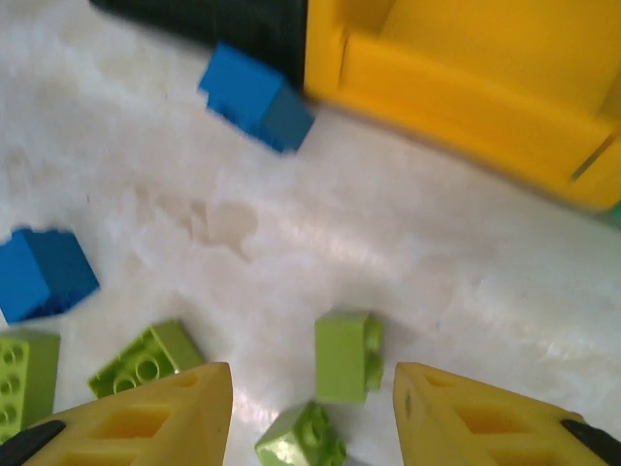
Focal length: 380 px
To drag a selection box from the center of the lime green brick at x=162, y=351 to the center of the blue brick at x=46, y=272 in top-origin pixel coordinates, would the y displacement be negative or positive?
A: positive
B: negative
B
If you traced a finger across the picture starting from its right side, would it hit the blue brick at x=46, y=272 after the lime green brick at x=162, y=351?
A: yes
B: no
A
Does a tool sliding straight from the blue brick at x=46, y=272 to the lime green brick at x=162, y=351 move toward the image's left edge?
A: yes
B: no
B
